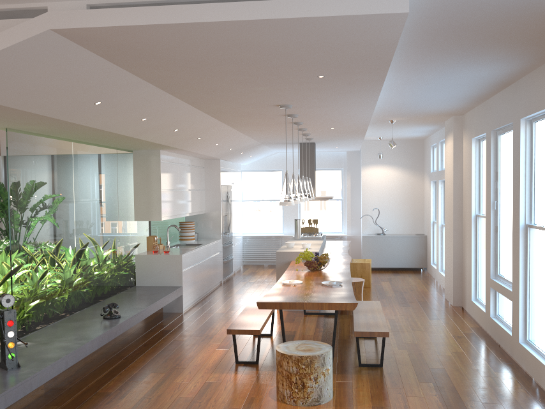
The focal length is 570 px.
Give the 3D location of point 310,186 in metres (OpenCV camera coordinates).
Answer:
(0.62, -0.29, 9.18)

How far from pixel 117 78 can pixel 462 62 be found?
8.89 feet

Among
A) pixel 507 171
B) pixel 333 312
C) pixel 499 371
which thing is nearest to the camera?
pixel 499 371

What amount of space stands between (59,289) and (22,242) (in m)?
0.84

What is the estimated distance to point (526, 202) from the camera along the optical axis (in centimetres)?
530

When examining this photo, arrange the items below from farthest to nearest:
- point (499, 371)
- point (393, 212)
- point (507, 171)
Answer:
point (393, 212) → point (507, 171) → point (499, 371)

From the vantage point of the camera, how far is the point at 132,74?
13.3 ft

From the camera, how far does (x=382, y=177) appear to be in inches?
471

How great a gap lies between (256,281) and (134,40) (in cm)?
777

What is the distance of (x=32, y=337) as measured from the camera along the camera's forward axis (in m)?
5.18

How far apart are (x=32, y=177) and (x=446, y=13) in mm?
4000

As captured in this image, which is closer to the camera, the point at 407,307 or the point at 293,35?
the point at 293,35

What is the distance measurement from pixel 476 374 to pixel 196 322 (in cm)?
359

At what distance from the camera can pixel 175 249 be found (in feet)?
28.3

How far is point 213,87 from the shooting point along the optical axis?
458cm

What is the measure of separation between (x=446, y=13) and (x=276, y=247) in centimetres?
970

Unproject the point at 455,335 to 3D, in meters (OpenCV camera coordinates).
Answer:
(2.09, 1.50, 6.41)

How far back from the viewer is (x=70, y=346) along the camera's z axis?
4.87 m

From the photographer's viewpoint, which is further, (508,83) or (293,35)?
(508,83)

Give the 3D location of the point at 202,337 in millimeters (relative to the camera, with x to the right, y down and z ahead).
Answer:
(-809, 1537, 6535)

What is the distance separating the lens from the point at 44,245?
561 cm

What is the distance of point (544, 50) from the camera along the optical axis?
4.20 metres
